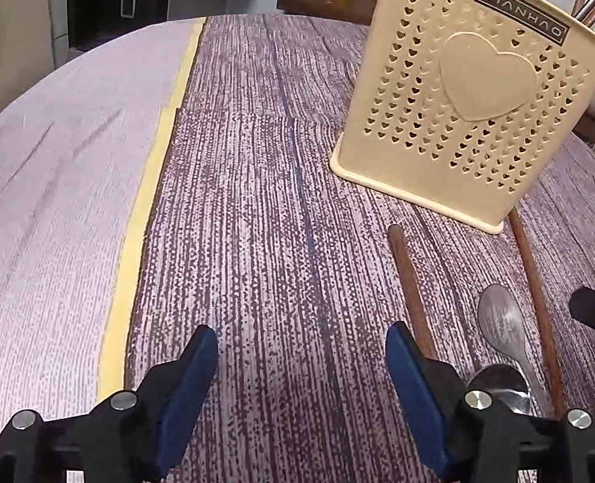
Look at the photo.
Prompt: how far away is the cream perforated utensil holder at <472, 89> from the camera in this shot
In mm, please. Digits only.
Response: 166

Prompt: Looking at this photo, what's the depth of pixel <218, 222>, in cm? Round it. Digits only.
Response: 19

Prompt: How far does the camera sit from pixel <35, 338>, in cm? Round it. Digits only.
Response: 12

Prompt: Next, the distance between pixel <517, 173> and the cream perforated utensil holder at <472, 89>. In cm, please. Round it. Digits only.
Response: 6

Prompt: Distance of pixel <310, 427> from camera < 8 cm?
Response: no

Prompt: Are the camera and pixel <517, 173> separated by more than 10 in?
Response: no

